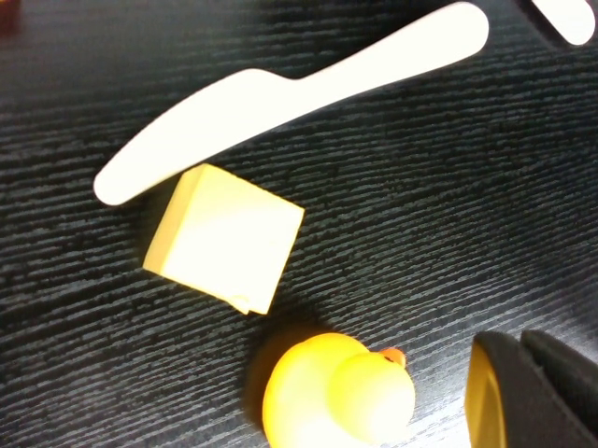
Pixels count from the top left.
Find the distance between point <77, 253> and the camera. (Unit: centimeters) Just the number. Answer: 18.4
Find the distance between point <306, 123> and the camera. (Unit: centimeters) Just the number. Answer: 21.9
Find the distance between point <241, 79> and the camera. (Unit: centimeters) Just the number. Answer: 20.4
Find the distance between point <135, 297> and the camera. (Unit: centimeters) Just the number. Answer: 19.1
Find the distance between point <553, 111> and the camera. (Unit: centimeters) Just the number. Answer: 27.2
